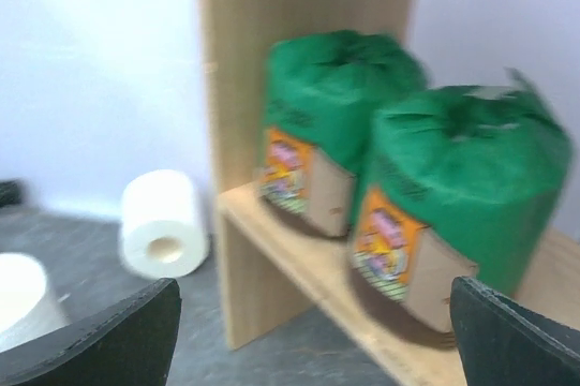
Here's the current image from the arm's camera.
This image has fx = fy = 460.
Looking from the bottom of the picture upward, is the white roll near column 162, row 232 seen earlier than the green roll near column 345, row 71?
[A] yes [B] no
A
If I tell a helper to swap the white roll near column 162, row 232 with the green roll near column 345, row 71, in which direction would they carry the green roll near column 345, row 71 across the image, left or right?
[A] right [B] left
B
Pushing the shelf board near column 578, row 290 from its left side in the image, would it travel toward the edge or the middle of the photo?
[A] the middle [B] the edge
B
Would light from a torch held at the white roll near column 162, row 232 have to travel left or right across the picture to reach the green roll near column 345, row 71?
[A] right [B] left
A
